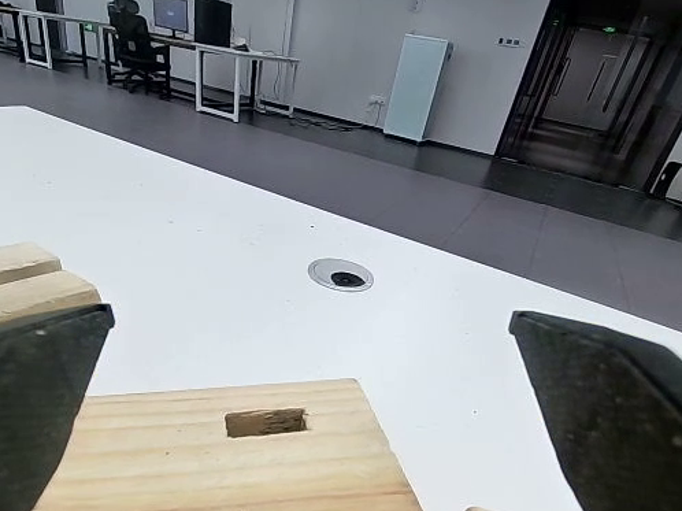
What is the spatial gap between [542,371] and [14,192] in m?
0.459

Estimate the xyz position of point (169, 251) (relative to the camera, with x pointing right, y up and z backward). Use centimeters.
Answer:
(-13.8, 0.3, -32.7)

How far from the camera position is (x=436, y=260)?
403 mm

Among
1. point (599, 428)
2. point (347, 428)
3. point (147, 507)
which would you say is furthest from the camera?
point (347, 428)

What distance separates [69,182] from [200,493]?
1.323 feet

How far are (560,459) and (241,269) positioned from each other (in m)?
0.272

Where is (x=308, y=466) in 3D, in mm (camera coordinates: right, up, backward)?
(-12, -76, -144)

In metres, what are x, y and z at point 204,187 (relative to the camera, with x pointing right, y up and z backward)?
(-0.158, 0.079, -0.480)

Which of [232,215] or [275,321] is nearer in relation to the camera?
[275,321]

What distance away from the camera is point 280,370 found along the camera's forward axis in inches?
8.93

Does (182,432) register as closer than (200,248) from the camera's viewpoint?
Yes

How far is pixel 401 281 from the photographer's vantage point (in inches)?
13.77

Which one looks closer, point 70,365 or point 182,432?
point 70,365

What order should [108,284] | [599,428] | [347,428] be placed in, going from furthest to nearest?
[108,284] → [347,428] → [599,428]

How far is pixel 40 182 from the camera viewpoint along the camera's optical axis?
0.407 metres

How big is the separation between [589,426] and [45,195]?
45.9 centimetres

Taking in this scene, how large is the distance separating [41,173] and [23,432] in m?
0.468

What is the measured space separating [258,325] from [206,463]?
5.02 inches

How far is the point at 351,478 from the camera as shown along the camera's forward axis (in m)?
0.142

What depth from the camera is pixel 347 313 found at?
11.59 inches

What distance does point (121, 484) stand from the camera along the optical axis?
0.127 m

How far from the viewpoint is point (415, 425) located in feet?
0.683

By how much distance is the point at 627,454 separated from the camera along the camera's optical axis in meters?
0.062
